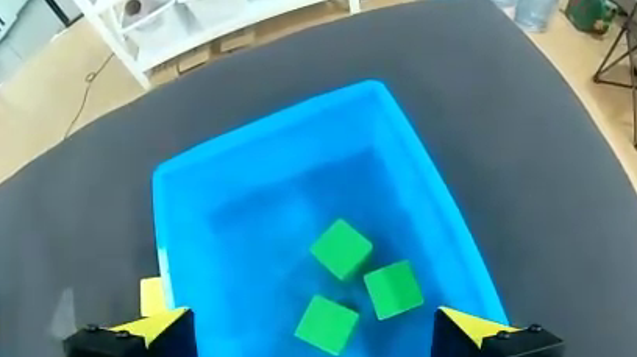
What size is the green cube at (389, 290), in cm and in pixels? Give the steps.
True size ~ 2.8 cm
Edges: (371, 298), (415, 281)
Size in the image = sqrt((415 - 371)**2 + (298 - 281)**2) = 47 px
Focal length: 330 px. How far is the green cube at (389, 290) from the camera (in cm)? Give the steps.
Distance = focal length * true size / size in the image = 330 * 2.8 / 47 = 19.7 cm
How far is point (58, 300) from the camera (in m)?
0.265
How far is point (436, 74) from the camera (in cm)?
29.2
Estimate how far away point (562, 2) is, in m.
1.205
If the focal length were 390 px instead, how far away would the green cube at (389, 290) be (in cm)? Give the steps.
Distance = focal length * true size / size in the image = 390 * 2.8 / 47 = 23.2 cm
